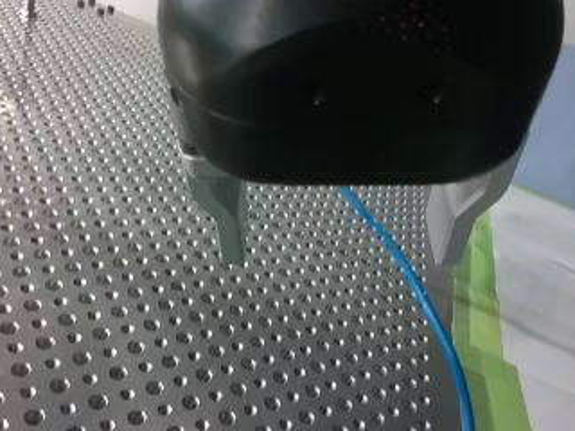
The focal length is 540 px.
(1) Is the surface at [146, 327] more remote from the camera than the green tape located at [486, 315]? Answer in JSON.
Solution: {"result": false}
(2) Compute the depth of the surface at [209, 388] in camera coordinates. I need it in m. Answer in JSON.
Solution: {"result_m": 0.287}
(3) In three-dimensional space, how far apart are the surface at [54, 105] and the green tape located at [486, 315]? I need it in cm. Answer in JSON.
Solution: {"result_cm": 41.8}
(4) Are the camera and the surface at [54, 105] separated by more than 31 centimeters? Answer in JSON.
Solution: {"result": true}
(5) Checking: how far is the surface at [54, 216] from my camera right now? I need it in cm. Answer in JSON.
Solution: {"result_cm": 36.7}
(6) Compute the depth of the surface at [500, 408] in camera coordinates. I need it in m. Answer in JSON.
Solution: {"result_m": 0.351}
